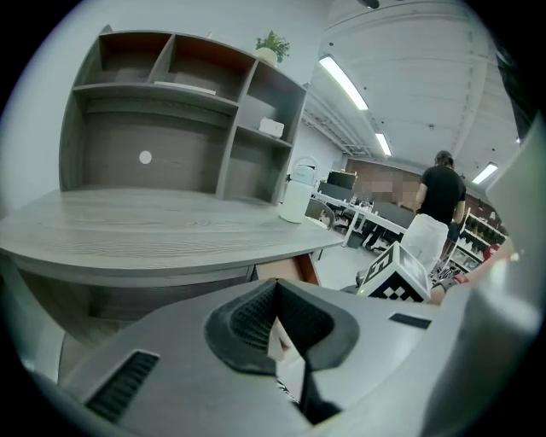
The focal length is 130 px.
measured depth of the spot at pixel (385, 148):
2577 millimetres.
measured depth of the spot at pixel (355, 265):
1708 millimetres.
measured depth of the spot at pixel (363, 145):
3449 millimetres.
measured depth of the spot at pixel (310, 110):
2767 millimetres.
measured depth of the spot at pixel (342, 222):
3831 millimetres.
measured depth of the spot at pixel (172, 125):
334 millimetres.
